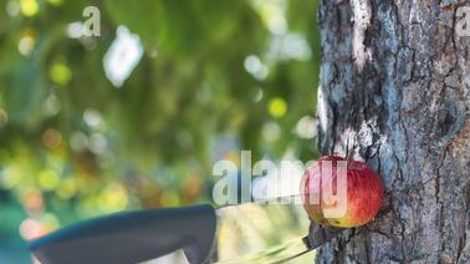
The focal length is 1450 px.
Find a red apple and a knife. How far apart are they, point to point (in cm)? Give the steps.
Red apple: pixel (341, 192), depth ~ 106.8 cm
Knife: pixel (187, 234), depth ~ 105.1 cm
Difference in the image plane ~ 11.6 cm
Depth difference = 106.8 - 105.1 = 1.7 cm
Straight-line distance = sqrt(difference in the image plane**2 + depth difference**2) = sqrt(11.6**2 + 1.7**2) = 11.7 cm
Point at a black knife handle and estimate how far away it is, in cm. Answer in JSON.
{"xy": [127, 239], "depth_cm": 102.4}
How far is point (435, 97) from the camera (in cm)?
110.0
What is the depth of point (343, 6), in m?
1.17
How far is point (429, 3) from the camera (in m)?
1.10
